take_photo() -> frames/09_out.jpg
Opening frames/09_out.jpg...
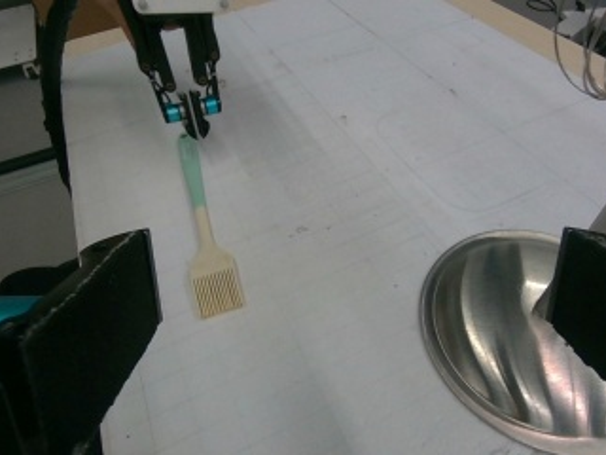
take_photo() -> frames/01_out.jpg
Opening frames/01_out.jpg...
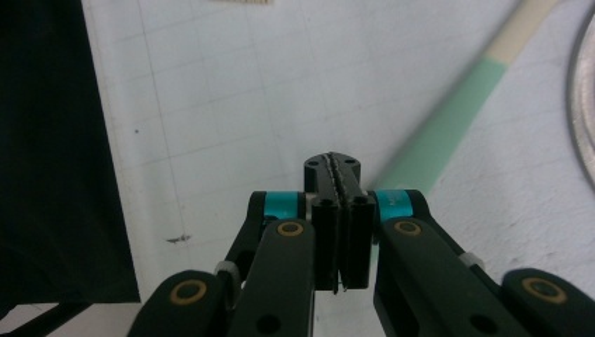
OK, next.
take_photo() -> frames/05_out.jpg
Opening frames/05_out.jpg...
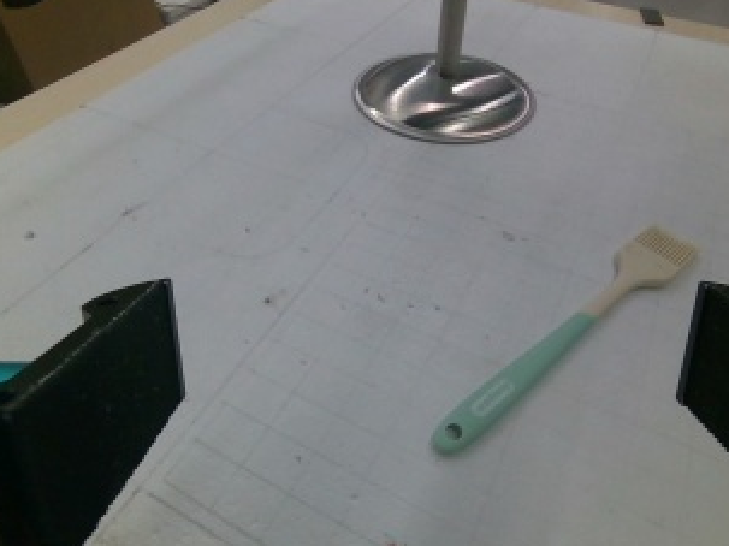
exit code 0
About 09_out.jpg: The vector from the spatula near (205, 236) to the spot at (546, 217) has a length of 0.259m.
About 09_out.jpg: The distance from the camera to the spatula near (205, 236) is 0.320m.
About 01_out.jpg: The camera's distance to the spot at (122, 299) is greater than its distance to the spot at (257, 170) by 0.156m.
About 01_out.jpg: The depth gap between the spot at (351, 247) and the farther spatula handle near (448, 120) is 0.045m.
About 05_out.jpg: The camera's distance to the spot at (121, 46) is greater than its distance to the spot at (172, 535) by 1.448m.
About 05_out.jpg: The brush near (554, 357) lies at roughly 0.249m from the camera.
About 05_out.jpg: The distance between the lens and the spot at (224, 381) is 0.243m.
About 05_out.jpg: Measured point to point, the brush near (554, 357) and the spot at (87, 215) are 0.281m apart.
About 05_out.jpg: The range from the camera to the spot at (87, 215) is 0.322m.
